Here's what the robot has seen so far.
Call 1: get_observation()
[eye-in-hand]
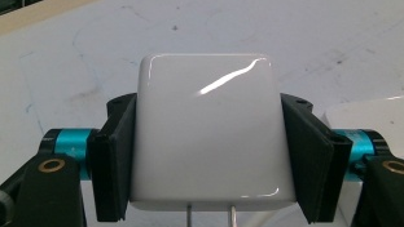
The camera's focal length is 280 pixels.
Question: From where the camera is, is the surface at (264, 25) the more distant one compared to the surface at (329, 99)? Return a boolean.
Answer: true

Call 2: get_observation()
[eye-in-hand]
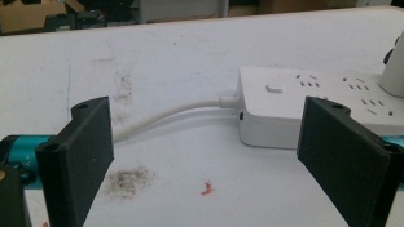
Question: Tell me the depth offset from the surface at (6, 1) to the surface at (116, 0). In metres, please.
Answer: approximately 0.374 metres

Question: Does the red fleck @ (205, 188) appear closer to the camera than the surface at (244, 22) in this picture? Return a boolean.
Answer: true

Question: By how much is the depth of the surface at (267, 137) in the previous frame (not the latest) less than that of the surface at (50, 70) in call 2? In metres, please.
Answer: 0.239 metres

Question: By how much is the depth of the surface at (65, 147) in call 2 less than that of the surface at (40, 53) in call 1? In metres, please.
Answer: 0.191 metres

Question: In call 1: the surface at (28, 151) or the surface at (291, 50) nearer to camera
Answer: the surface at (28, 151)

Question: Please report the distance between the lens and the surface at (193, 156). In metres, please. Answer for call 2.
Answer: approximately 0.212 metres

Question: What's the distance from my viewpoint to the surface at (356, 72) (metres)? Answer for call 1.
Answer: approximately 0.237 metres

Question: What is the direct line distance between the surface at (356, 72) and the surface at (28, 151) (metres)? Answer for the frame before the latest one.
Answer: approximately 0.263 metres

